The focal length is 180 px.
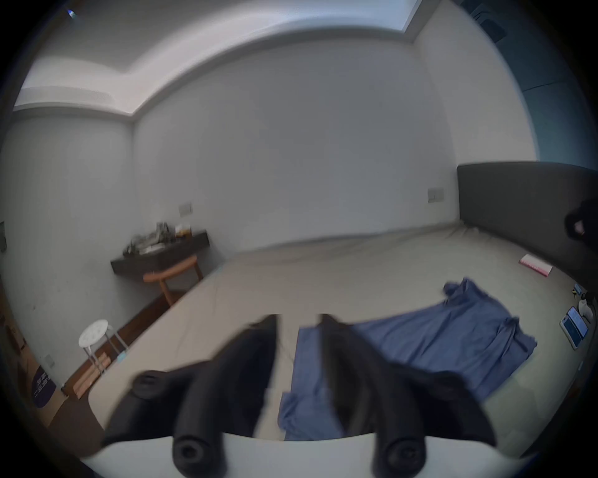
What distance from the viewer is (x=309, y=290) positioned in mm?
712

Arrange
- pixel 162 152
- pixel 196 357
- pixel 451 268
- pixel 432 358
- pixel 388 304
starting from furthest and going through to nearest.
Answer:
pixel 162 152
pixel 451 268
pixel 388 304
pixel 196 357
pixel 432 358

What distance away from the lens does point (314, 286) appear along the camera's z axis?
744 millimetres

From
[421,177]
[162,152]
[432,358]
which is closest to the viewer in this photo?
[432,358]

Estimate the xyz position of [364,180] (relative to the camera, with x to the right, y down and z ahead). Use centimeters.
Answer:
(48.3, -43.9, 119.8)

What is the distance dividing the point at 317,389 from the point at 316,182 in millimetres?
1216

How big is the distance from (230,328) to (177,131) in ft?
5.830

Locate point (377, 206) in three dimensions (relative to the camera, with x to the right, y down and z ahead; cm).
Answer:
(58.6, -24.8, 123.8)

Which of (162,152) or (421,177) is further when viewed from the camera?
(162,152)

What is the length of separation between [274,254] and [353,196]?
0.715 meters

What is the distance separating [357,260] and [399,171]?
80.9 centimetres

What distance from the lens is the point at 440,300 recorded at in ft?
1.475

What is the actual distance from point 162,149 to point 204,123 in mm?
571

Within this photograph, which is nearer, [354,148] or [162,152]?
[354,148]

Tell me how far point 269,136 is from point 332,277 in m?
1.107

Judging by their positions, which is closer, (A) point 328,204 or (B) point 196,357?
(B) point 196,357

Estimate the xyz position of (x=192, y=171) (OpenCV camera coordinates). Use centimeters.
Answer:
(-95.7, -61.0, 132.5)

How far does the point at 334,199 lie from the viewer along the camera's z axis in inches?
49.90

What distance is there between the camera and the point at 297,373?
346 mm

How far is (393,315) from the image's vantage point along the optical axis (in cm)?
46.8

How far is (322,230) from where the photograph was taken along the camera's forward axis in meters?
1.342

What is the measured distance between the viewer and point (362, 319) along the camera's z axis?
0.493 metres

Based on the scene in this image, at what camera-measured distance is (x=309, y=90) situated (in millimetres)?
1053
